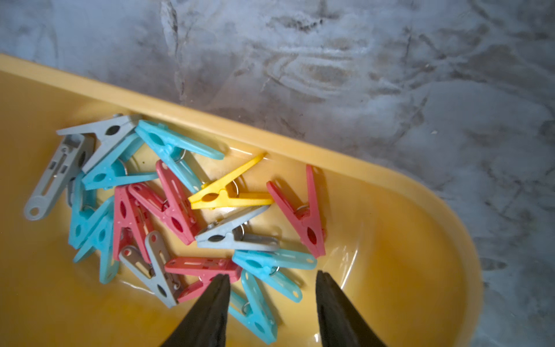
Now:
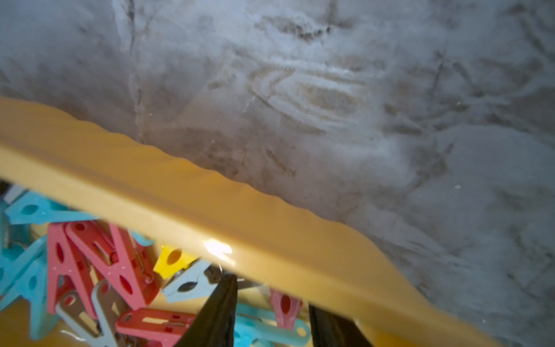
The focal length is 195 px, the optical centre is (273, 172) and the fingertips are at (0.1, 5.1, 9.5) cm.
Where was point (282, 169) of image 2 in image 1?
[294, 133]
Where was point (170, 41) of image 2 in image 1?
[204, 44]
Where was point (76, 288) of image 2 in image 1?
[134, 239]
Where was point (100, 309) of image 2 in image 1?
[152, 254]
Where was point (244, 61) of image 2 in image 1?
[260, 52]
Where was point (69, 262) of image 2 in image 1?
[130, 217]
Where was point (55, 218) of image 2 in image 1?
[119, 182]
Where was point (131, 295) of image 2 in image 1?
[181, 232]
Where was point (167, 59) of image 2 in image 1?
[203, 57]
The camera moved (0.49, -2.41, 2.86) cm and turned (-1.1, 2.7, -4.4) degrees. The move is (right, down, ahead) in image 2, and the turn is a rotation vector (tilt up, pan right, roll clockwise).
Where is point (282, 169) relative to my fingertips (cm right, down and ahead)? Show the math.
Same point in image 1: (294, 133)
Lens distortion: small
With the camera's turn undone = (294, 133) rotated by (1.1, -2.7, 4.4) degrees = (288, 131)
Parallax in y = 131 - 169 = -38 px
Pixels from centre = 131 - 172 = -41 px
Depth = (focal length * move down - pixels from centre * move ahead) / parallax = (195 * (-2.41) - (-41) * 2.86) / (-38) = (-469.95 - (-117.26)) / (-38) = -352.69 / (-38) = 9.3 cm
Right of the camera = (x - centre x) * depth / focal length = (282 - 273) * 9.3 / 195 = 0.4 cm
Down from the camera = (y - centre y) * depth / focal length = (169 - 172) * 9.3 / 195 = -0.1 cm
From the fingertips = (right, down, depth) - fingertips = (0.4, -0.1, 9.3) - (0.1, 5.1, 9.5) = (0.3, -5.2, -0.2) cm
Between the fingers? no
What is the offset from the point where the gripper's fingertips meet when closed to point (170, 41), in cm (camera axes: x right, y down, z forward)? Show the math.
Same point in image 1: (204, 44)
Lens distortion: small
With the camera's turn undone = (204, 44) rotated by (1.1, -2.7, 4.4) degrees = (203, 31)
Parallax in x = 203 - 170 = 33 px
Pixels from centre = 203 - 273 = -70 px
Depth = (focal length * move right - pixels from centre * move ahead) / parallax = (195 * 0.49 - (-70) * 2.86) / 33 = (95.55 - (-200.2)) / 33 = 295.75 / 33 = 9.0 cm
Right of the camera ≈ -4.8 cm
Down from the camera ≈ -5.6 cm
From the fingertips = (right, down, depth) - fingertips = (-4.8, -5.6, 9.0) - (0.1, 5.1, 9.5) = (-4.9, -10.7, -0.5) cm
Between the fingers? no
